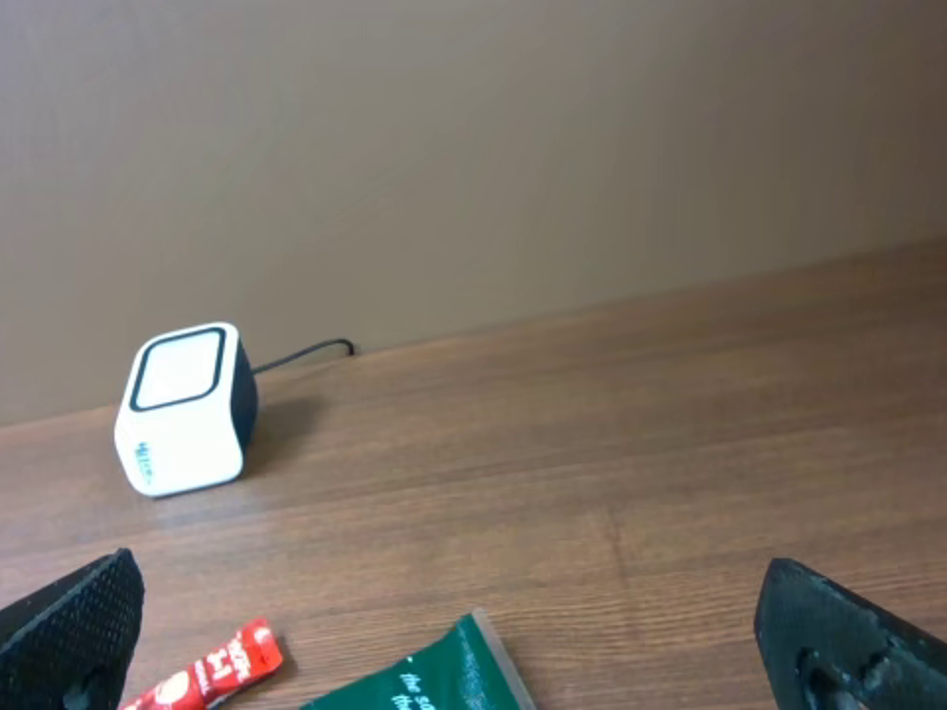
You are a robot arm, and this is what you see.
For which would a laser rangefinder at the camera measure a shorter light flight time: the white barcode scanner or the small red-and-white packet @ x=243, y=661? the small red-and-white packet
With y growing downward, would a filter keeping objects whose y is smaller than the y of the small red-and-white packet @ x=243, y=661 keep the white barcode scanner? yes
A stop to keep the white barcode scanner from being dragged toward the gripper should go on which side of the white barcode scanner, left or right, in the camera's view? right
